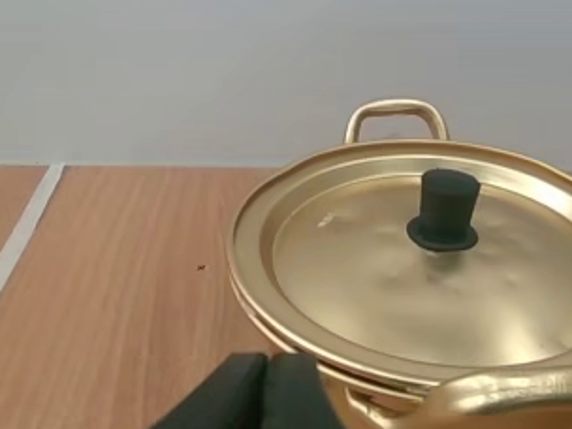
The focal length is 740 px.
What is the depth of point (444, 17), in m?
0.447
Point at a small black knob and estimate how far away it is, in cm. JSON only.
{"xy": [443, 228], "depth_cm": 27.4}
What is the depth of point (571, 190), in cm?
32.7
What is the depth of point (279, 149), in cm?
48.5
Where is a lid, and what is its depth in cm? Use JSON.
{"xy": [418, 262], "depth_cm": 26.6}
